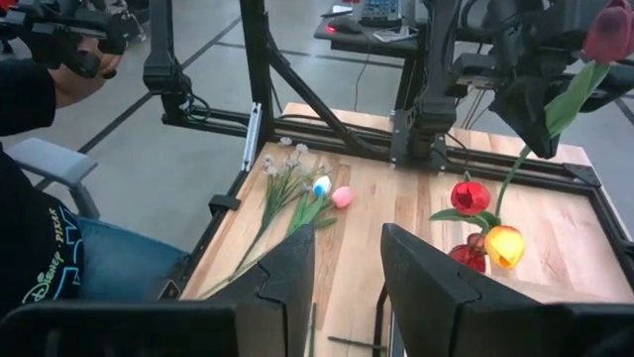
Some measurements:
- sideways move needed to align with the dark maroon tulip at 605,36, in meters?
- Right: 0.217 m.
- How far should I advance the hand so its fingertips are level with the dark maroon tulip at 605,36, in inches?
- Roughly 7.2 in.
